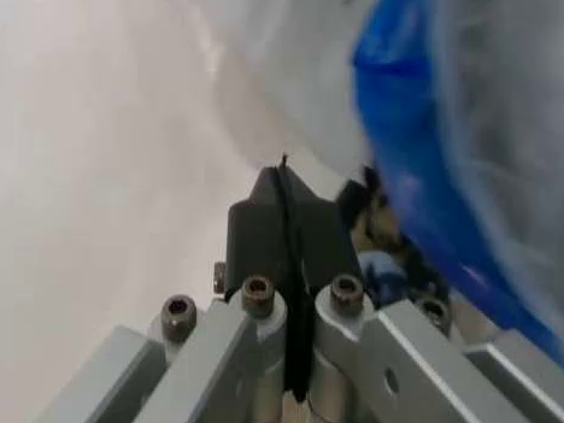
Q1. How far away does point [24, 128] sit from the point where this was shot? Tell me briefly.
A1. 23.9cm, roughly.

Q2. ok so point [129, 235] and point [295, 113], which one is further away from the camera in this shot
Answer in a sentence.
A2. Point [129, 235], it's more distant.

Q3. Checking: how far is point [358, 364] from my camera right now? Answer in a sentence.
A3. Point [358, 364] sits about 8.8cm away.

